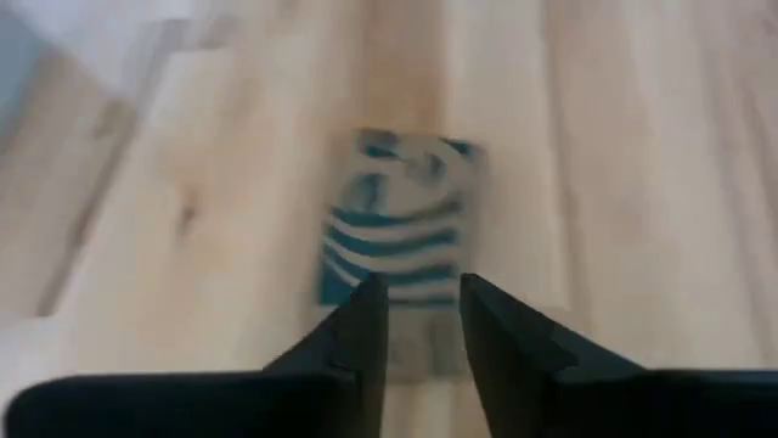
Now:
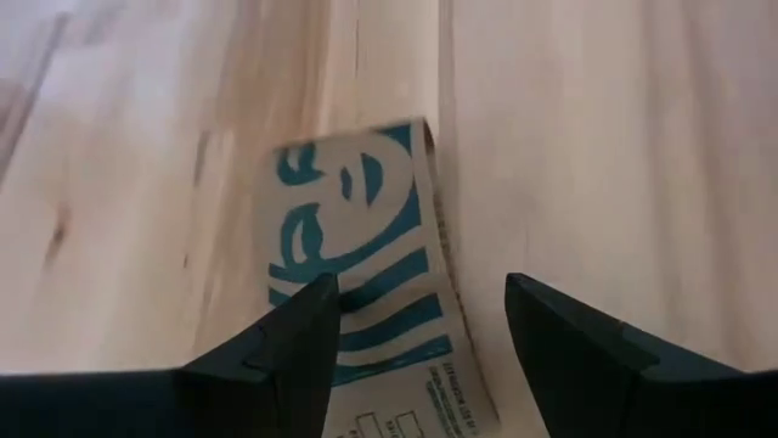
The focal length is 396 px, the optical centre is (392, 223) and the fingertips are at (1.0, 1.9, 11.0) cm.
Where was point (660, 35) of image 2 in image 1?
[721, 99]
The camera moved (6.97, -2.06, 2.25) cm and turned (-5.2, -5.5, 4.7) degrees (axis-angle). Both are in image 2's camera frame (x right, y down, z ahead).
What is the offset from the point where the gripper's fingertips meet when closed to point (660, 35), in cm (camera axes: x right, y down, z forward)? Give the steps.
Same point in image 1: (721, 99)
Lens distortion: small
Corrected for the turn = (721, 99) rotated by (5.2, 5.5, -4.7) degrees = (791, 12)
Shift in x = 791 - 660 = 131 px
Pixels from centre = 791 - 392 = 399 px
Depth = (focal length * move right - pixels from centre * move ahead) / shift = (396 * 6.97 - 399 * 2.25) / 131 = (2760.12 - 897.75) / 131 = 1862.37 / 131 = 14.2 cm
Right of the camera ~ 9.8 cm
Down from the camera ~ -6.8 cm
From the fingertips = (right, down, depth) - fingertips = (9.8, -6.8, 14.2) - (1.0, 1.9, 11.0) = (8.8, -8.7, 3.2) cm
Is that point where the fingertips would close? no
